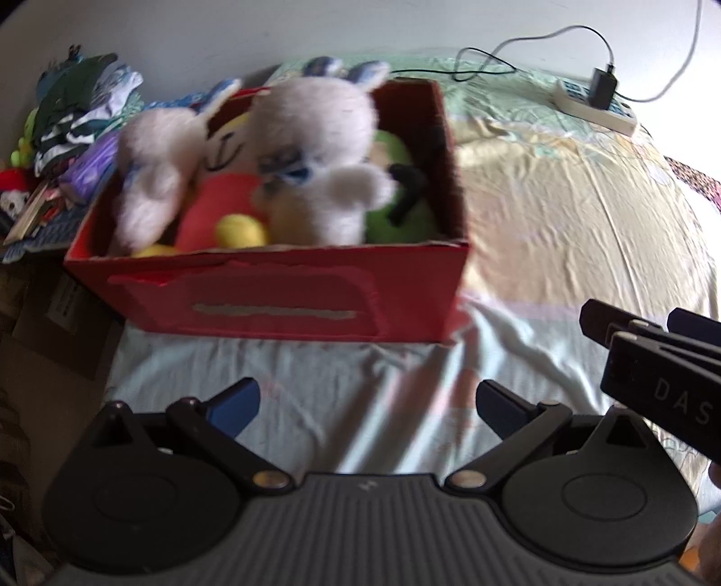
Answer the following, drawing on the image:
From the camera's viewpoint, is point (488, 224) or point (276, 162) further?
point (488, 224)

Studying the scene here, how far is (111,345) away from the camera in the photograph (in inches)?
43.56

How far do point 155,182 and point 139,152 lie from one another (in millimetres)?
33

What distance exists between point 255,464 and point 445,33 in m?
0.73

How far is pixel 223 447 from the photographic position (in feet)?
0.22

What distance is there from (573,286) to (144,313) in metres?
0.40

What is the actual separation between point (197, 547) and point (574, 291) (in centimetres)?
34.1

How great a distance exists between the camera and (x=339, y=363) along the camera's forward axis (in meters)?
0.27

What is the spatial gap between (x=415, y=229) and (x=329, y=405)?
14.8cm

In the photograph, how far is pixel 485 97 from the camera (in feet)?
1.51

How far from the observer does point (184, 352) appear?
277mm

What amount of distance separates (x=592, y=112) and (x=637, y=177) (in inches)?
5.65

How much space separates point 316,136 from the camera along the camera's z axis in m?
0.16

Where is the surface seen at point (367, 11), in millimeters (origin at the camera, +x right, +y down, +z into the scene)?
(-8, -561, 472)

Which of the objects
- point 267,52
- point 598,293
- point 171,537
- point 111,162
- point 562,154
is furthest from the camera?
point 267,52

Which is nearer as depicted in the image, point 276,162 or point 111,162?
point 276,162

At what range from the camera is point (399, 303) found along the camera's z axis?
8.31 inches

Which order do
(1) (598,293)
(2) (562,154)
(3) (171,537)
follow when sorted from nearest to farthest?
(3) (171,537) → (1) (598,293) → (2) (562,154)

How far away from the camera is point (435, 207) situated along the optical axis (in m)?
0.21

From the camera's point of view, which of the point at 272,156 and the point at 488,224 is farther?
the point at 488,224

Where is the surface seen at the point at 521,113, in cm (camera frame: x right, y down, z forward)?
(23.7, -29.7, 43.7)

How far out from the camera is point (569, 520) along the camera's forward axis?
0.138ft

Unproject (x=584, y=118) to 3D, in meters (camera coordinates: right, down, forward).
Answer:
(0.367, -0.314, 0.431)
